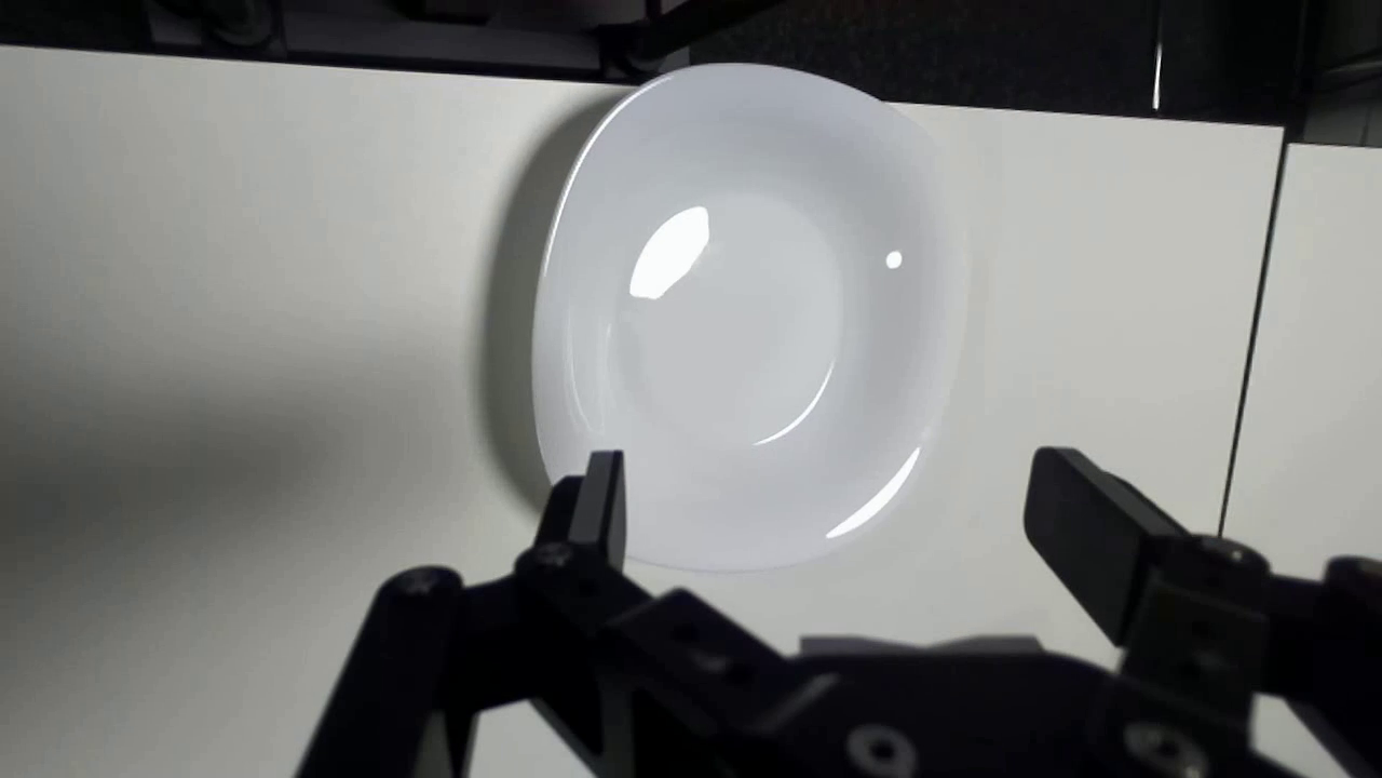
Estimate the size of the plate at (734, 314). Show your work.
Real span ≈ 21.9 cm
Edges: (702, 570), (793, 71)
Span in the image = √((793 - 702)² + (570 - 71)²) = 507 px
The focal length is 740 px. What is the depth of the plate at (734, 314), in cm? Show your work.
Depth = focal length · real span / span in the image = 740 · 21.9 / 507 = 32.0 cm
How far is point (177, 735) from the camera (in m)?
0.286
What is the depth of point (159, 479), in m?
0.266
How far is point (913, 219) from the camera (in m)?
0.347
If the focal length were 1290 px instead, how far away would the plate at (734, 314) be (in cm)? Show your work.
Depth = focal length · real span / span in the image = 1290 · 21.9 / 507 = 55.7 cm
